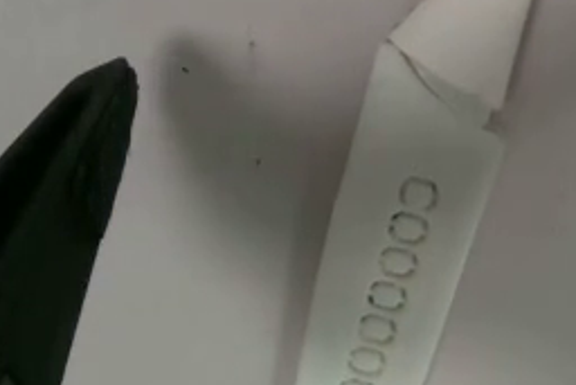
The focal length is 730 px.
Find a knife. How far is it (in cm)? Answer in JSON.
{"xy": [426, 149], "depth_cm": 13.0}
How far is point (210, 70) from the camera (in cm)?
13.4
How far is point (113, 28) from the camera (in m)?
0.134
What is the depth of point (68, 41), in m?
0.134
